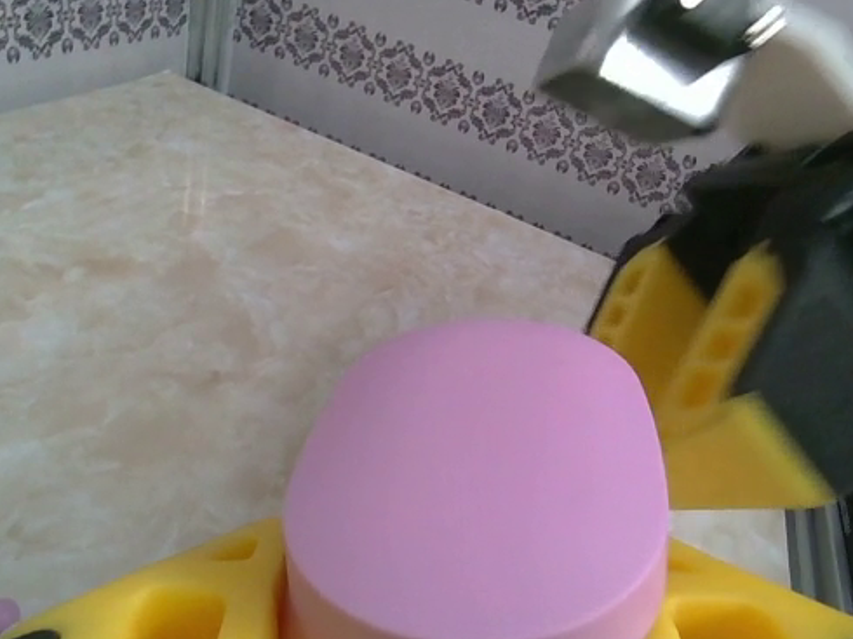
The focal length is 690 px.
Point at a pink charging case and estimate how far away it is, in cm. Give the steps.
Position in the image: (477, 526)
Opposite edges: (284, 517), (667, 517)
Size in the image = 667 - 284 = 383 px
True size ≈ 3.7 cm
Depth = focal length × true size / size in the image = 690 × 3.7 / 383 = 6.7 cm
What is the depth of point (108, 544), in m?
0.306
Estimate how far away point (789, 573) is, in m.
0.412
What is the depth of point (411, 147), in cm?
79.5
